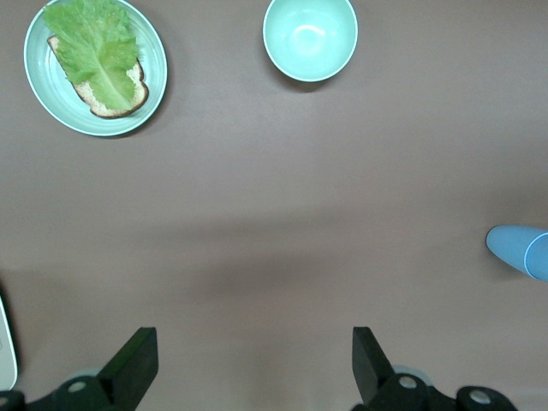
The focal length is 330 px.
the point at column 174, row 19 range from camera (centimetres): 50
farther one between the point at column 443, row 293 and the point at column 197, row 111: point at column 443, row 293
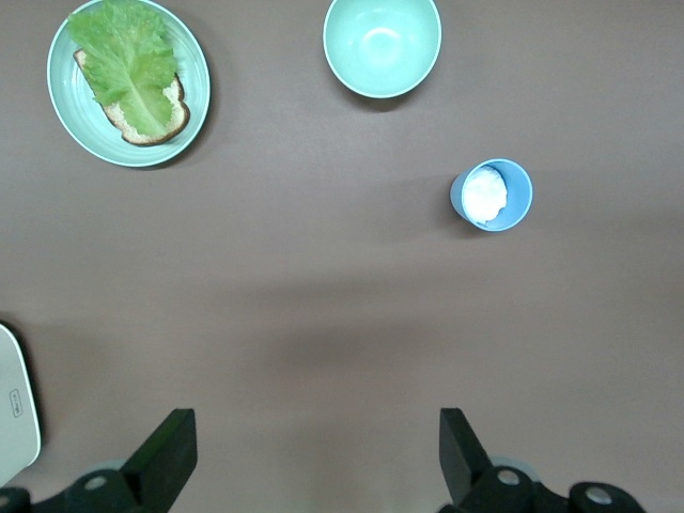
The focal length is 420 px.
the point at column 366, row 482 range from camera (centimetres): 64
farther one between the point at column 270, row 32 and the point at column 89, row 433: point at column 89, row 433
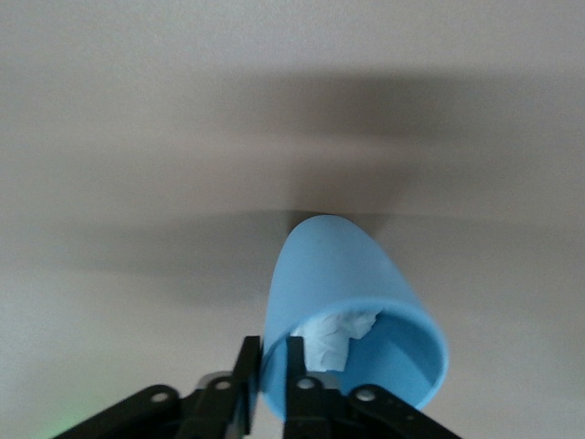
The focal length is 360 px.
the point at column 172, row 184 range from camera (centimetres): 23
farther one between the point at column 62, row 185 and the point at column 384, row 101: point at column 62, row 185
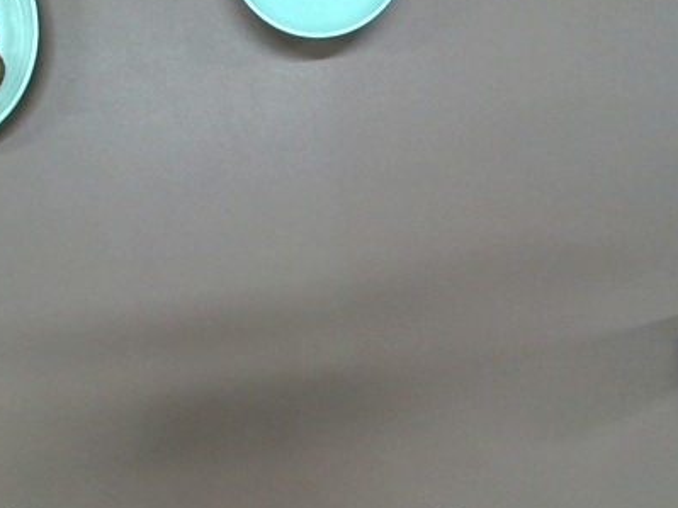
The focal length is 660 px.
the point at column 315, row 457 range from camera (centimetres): 59
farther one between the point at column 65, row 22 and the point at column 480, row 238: point at column 480, row 238
